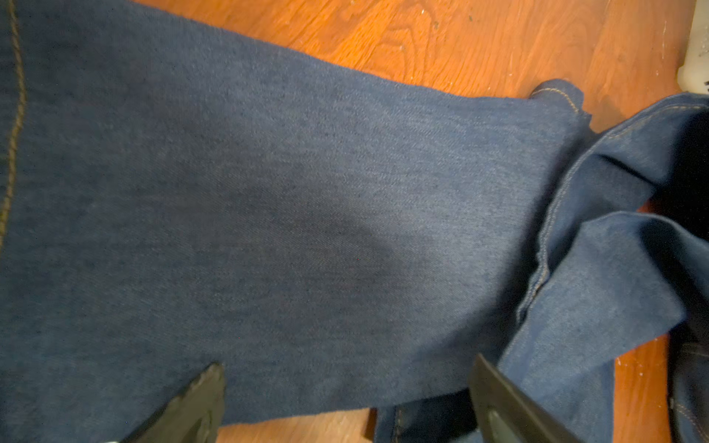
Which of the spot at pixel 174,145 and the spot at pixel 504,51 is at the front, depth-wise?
the spot at pixel 174,145
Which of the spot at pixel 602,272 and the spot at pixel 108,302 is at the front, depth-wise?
the spot at pixel 108,302
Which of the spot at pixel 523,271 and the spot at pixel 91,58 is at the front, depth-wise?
the spot at pixel 91,58
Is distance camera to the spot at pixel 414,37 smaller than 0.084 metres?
no
